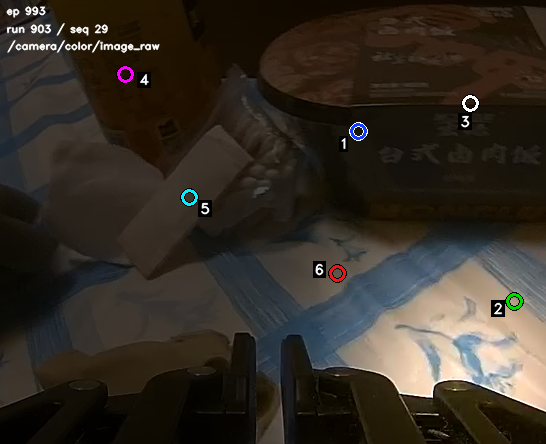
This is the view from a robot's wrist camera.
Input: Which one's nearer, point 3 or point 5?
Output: point 3
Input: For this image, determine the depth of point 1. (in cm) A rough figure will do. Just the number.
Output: 24
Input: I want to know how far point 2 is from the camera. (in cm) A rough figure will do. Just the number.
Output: 23
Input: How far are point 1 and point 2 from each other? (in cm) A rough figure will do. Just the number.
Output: 11
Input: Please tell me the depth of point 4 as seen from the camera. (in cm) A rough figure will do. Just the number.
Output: 28
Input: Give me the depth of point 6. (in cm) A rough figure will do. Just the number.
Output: 27
